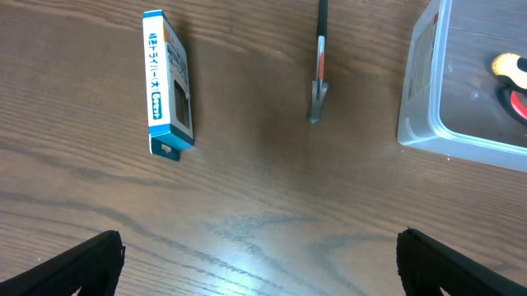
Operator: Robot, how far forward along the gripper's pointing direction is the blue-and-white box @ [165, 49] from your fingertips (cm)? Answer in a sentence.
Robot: The approach-axis offset between the TCP and the blue-and-white box @ [165, 49] is 21.1 cm.
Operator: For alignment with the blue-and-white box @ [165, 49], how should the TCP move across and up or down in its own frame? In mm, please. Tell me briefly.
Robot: Shift 99 mm left and 44 mm up.
